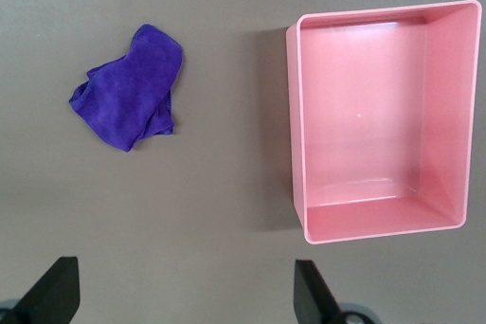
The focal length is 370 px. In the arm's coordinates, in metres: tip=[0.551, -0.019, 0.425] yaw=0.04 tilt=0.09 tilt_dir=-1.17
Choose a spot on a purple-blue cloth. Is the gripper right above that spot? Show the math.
Purple-blue cloth: pixel (124, 103)
Going straight down, the gripper lands at: (196, 117)
Error right in the image ~ -0.104 m
Error up in the image ~ 0.027 m
Image right, in the arm's axes = (cos(yaw), sin(yaw)) = (cos(0.04), sin(0.04)) = (0.999, 0.040)
Image up, in the arm's axes = (-sin(yaw), cos(yaw)) = (-0.040, 0.999)
Move = error right * image right + error up * image up = -0.104 * (0.999, 0.040) + 0.027 * (-0.040, 0.999) = (-0.105, 0.023) m
New position = tip + move = (0.551, -0.019) + (-0.105, 0.023) = (0.446, 0.004) m
Length of the move = sqrt((-0.105)**2 + 0.023**2) = 0.107 m
Lined up (within 0.02 m)? 0.107 >= 0.02, so no
